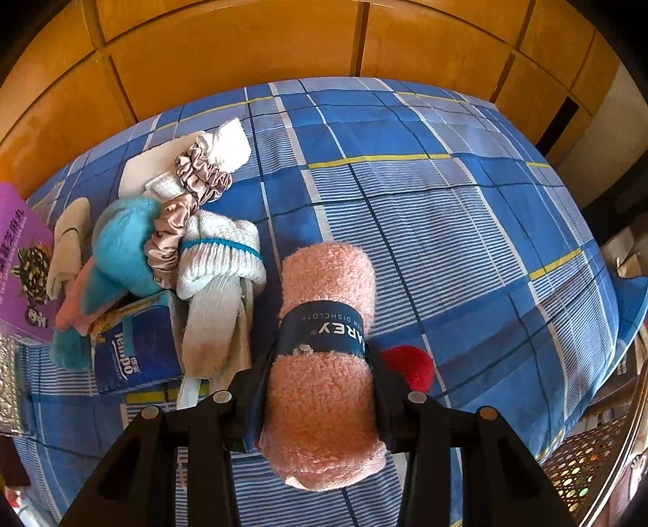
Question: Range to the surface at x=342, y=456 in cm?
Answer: The camera is 6.6 cm from the surface at x=342, y=456.

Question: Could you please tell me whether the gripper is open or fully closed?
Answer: The gripper is partly open, with its jaws on either side of a fluffy pink roll.

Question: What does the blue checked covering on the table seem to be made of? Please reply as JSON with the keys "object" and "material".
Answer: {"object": "blue checked table covering", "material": "fabric"}

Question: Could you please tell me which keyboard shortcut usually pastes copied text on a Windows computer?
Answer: Ctrl+V

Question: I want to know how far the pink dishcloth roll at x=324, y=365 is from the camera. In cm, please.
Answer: About 8.5 cm from the camera.

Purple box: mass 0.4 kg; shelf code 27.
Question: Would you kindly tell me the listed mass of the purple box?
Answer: 0.4 kg

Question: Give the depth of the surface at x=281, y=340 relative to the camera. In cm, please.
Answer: Around 10.1 cm.

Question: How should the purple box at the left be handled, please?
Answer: Grip gently to avoid crushing it.

